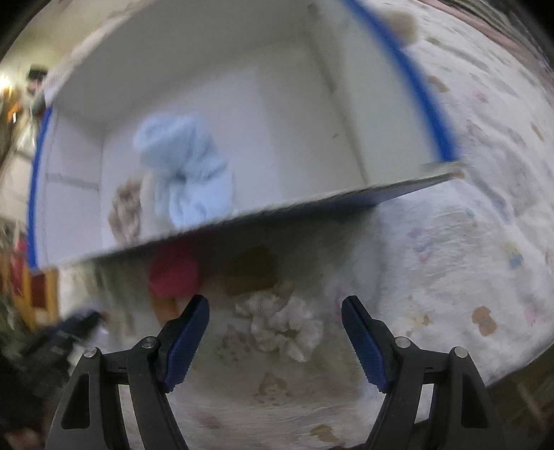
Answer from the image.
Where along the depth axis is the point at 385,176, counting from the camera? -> The camera is 120 millimeters from the point at 385,176.
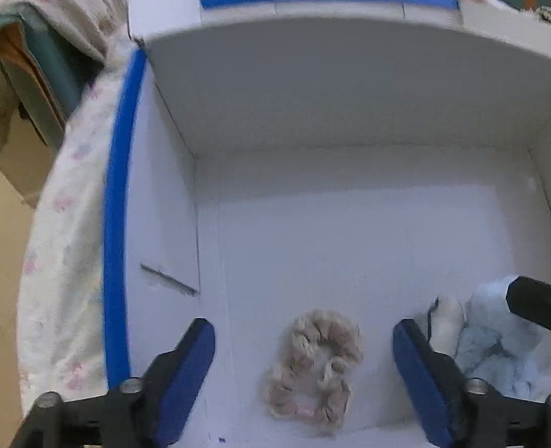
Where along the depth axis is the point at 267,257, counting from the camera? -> The camera is 219 millimeters from the point at 267,257.
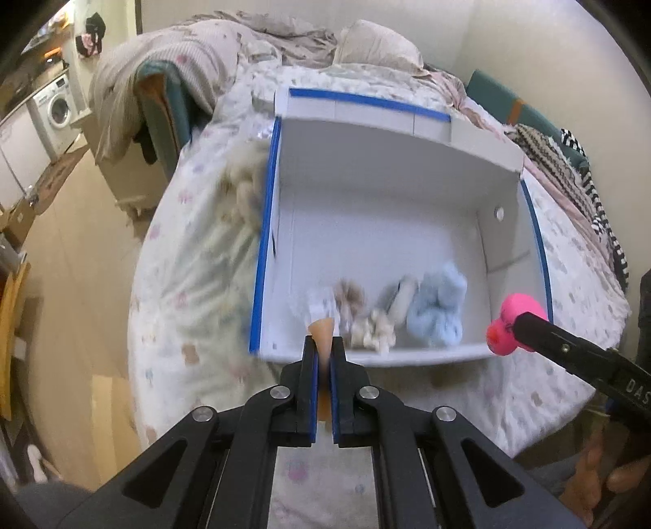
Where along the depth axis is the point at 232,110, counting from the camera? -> The camera is 433 millimeters from the point at 232,110.
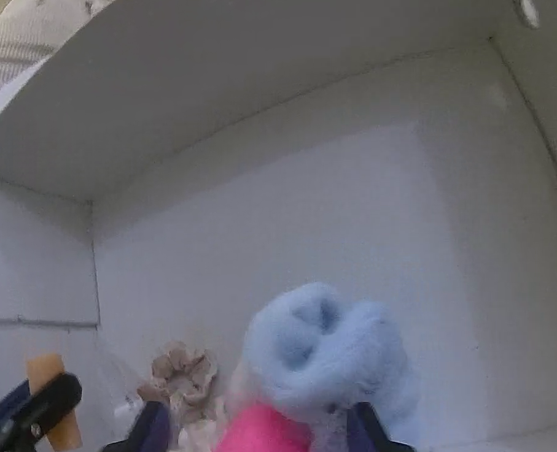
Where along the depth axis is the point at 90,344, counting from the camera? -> The camera is 250 millimeters from the point at 90,344.
